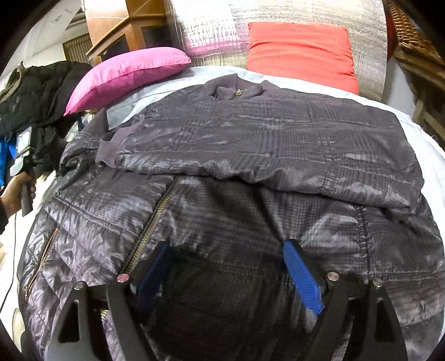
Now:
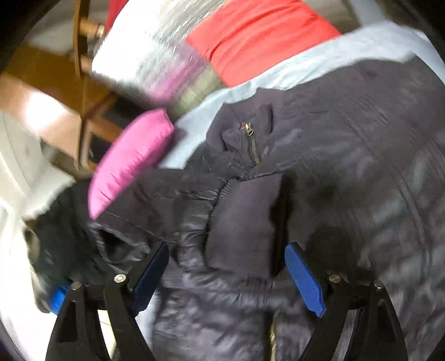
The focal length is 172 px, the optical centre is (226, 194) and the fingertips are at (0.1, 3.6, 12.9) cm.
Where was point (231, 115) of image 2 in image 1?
[233, 82]
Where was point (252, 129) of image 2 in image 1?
[241, 93]
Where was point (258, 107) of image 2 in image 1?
[255, 86]
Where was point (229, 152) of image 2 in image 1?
[214, 97]
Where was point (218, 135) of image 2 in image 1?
[215, 86]
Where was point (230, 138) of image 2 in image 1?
[221, 91]
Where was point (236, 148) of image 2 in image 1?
[221, 97]
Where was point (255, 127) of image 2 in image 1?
[244, 93]
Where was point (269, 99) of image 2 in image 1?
[266, 87]
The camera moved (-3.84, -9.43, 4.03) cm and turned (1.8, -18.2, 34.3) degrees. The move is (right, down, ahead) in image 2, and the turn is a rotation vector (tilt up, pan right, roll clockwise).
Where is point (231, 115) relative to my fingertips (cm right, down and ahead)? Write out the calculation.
In image 1: (233, 82)
Lens distortion: too large to triangulate
Depth ~ 30.6 cm
Right of the camera ~ 1.1 cm
Down from the camera ~ -15.4 cm
Offset = (right, down, depth) - fingertips = (1.1, -15.4, 30.6) - (0.1, 3.6, 12.9) = (1.0, -19.0, 17.7) cm
Between the fingers? no
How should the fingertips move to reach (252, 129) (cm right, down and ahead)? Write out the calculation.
In image 1: (241, 93)
Lens distortion: too large to triangulate
Depth ~ 24.0 cm
Right of the camera ~ 3.9 cm
Down from the camera ~ -9.7 cm
Offset = (right, down, depth) - fingertips = (3.9, -9.7, 24.0) - (0.1, 3.6, 12.9) = (3.8, -13.3, 11.1) cm
Between the fingers? no
